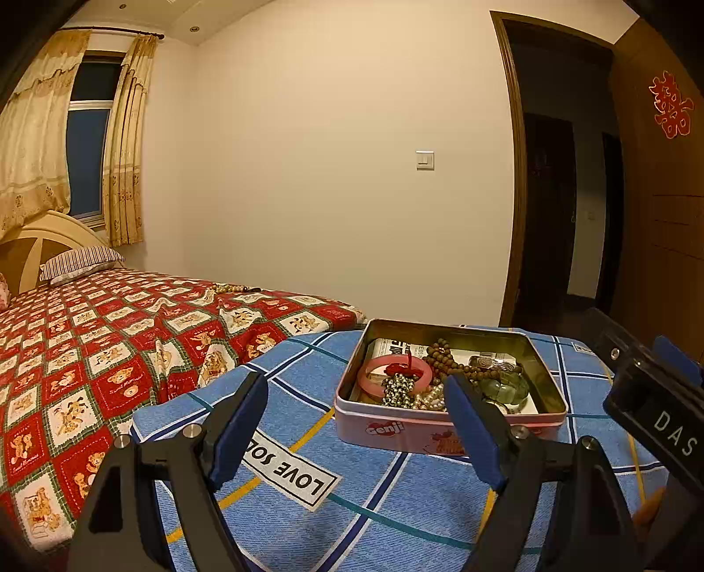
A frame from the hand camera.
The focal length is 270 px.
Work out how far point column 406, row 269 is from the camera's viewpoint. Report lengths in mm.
It's about 1349 mm away.

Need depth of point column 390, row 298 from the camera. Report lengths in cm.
Point column 390, row 298 sits about 142.7 cm away.

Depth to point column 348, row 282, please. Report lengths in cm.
148.6 cm or so.

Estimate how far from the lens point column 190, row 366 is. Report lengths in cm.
30.1 cm.

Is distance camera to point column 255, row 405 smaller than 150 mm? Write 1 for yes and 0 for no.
1

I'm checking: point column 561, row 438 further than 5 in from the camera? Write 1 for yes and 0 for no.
1

